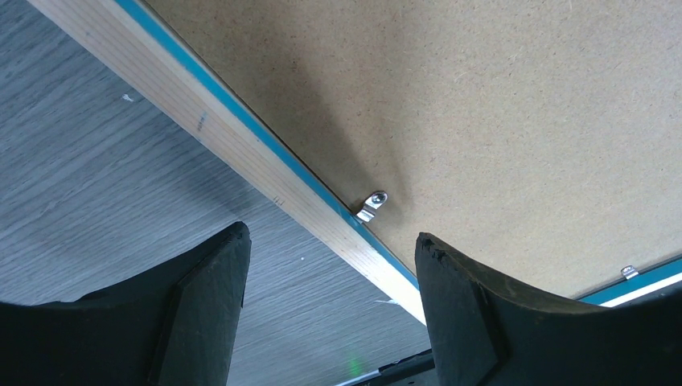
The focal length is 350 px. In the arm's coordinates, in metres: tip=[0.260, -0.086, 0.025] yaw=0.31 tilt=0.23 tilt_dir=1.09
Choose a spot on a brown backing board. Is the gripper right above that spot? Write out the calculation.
Brown backing board: at (489, 108)
Spot straight below the gripper: (333, 236)
Gap right in the image ≈ 0.060 m
Gap up in the image ≈ 0.052 m
Image right, in the arm's axes = (cos(yaw), sin(yaw)) = (cos(0.31), sin(0.31)) = (0.952, 0.305)
Image up, in the arm's axes = (-sin(yaw), cos(yaw)) = (-0.305, 0.952)
Move = gap right × image right + gap up × image up = 0.060 × (0.952, 0.305) + 0.052 × (-0.305, 0.952) = (0.041, 0.068) m
New position = tip + move = (0.260, -0.086) + (0.041, 0.068) = (0.301, -0.018) m
Length of the move = √(0.041² + 0.068²) = 0.079 m
Lined up (within 0.02 m)? 0.079 ≥ 0.02, so no
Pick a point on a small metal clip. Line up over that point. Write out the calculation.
Small metal clip: at (628, 271)
Spot straight below the gripper: (333, 236)
Gap right in the image ≈ 0.208 m
Gap up in the image ≈ -0.084 m
Image right, in the arm's axes = (cos(yaw), sin(yaw)) = (cos(0.31), sin(0.31)) = (0.952, 0.305)
Image up, in the arm's axes = (-sin(yaw), cos(yaw)) = (-0.305, 0.952)
Move = gap right × image right + gap up × image up = 0.208 × (0.952, 0.305) + (-0.084) × (-0.305, 0.952) = (0.224, -0.017) m
New position = tip + move = (0.260, -0.086) + (0.224, -0.017) = (0.484, -0.103) m
Length of the move = √(0.224² + (-0.017)²) = 0.225 m
Already lined up (within 0.02 m)? 0.225 ≥ 0.02, so no
